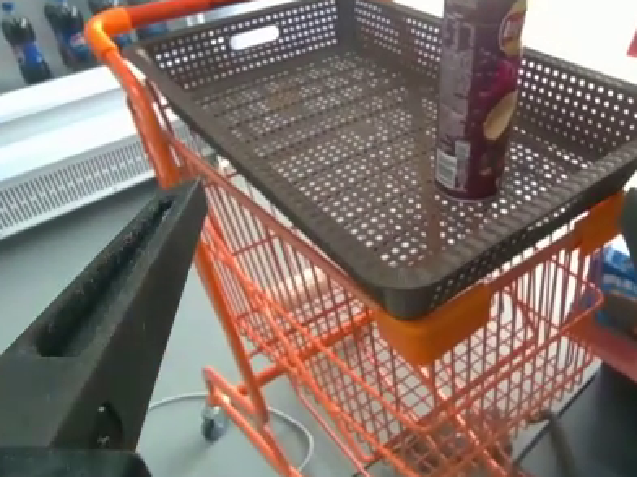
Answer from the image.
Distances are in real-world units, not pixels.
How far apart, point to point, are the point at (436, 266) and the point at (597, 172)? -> 6.4 inches
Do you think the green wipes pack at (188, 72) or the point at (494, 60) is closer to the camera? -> not in frame
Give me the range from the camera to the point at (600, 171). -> 15.3 inches
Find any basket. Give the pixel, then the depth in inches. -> (338, 112), 25.3 inches
